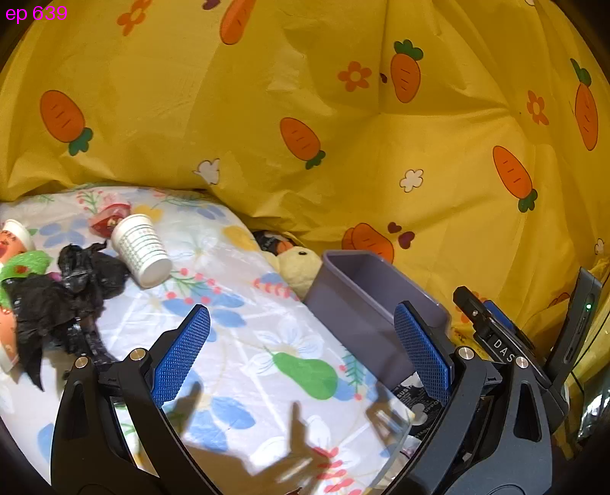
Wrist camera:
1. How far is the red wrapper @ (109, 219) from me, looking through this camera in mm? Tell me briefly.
Somewhere near 253mm.
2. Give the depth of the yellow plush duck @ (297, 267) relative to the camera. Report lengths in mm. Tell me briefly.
About 499mm from the camera.
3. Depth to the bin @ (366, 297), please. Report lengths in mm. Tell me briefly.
It's 280mm away.
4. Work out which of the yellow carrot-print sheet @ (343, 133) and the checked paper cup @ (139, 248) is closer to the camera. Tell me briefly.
I'd say the checked paper cup.
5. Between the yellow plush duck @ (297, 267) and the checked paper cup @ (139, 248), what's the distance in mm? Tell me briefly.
Close to 332mm.
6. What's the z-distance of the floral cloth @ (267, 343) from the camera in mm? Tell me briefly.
It's roughly 262mm from the lens.
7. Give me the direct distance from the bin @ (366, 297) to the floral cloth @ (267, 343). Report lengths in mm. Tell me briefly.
Around 135mm.
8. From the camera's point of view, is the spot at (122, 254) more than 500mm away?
No.
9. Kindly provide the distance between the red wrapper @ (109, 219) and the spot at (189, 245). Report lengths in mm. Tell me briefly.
Somewhere around 140mm.
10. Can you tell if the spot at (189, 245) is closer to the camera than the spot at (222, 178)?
Yes.
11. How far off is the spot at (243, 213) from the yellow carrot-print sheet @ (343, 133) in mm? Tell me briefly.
Roughly 340mm in a straight line.
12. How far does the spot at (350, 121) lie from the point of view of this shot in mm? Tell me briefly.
Around 553mm.
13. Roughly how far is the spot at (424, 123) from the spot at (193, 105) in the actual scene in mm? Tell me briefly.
534mm
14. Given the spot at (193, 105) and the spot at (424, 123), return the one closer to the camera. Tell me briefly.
It looks like the spot at (193, 105) is nearer.
